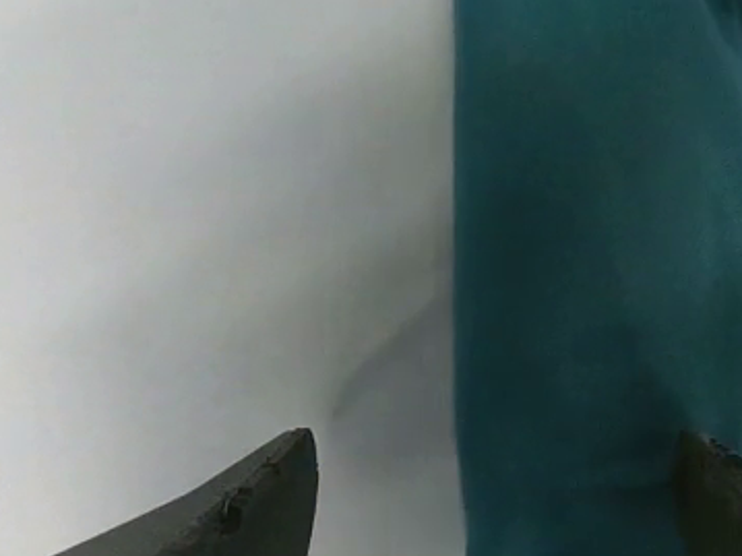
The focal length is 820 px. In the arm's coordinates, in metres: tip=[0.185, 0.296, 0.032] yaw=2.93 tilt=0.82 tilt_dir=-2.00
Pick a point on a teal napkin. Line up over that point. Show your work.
Teal napkin: at (685, 137)
Spot straight below the gripper: (473, 435)
Offset right in the image ~ 0.042 m
Offset up in the image ~ 0.059 m
Image right, in the arm's axes = (cos(yaw), sin(yaw)) = (cos(2.93), sin(2.93)) = (-0.978, 0.210)
Image up, in the arm's axes = (-sin(yaw), cos(yaw)) = (-0.210, -0.978)
Move = offset right * image right + offset up * image up = 0.042 * (-0.978, 0.210) + 0.059 * (-0.210, -0.978) = (-0.053, -0.049) m
Target = tip + move = (0.185, 0.296) + (-0.053, -0.049) = (0.132, 0.247) m
Length of the move = sqrt((-0.053)**2 + (-0.049)**2) = 0.072 m
Lined up to begin with (within 0.02 m)? 0.072 >= 0.02, so no
